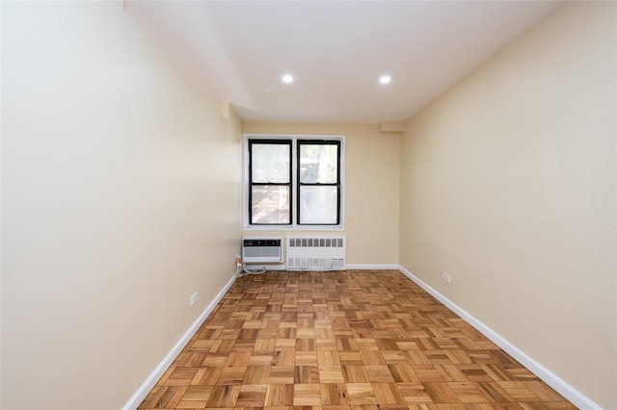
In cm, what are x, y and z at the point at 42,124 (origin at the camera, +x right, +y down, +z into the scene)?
(-101, -30, 101)

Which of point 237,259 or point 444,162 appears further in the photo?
point 237,259

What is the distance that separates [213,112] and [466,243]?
2.99 m

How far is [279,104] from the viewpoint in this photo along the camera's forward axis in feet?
11.3

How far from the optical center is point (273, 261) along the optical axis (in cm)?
428

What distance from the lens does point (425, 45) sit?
6.89 feet

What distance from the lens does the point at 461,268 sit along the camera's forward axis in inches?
109

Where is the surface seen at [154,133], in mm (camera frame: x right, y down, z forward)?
(-1021, -477, 1776)

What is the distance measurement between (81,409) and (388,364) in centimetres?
182

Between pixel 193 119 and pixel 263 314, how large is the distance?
2.05m

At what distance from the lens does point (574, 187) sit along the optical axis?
1.61m

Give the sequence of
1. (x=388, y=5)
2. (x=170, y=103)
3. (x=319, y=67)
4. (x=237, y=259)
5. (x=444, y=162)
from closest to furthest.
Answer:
(x=388, y=5) → (x=170, y=103) → (x=319, y=67) → (x=444, y=162) → (x=237, y=259)

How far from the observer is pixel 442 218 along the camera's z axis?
3.15m

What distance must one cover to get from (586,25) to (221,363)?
10.5 ft

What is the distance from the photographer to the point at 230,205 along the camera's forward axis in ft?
12.0

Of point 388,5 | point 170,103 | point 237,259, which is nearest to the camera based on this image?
point 388,5

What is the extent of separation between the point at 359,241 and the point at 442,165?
1.90 m

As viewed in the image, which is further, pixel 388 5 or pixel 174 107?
pixel 174 107

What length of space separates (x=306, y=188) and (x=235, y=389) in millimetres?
3264

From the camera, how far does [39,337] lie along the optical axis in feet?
3.30

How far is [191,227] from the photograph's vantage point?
7.75ft

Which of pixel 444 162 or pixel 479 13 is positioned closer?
pixel 479 13

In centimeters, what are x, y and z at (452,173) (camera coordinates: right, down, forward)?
(158, -34, 293)
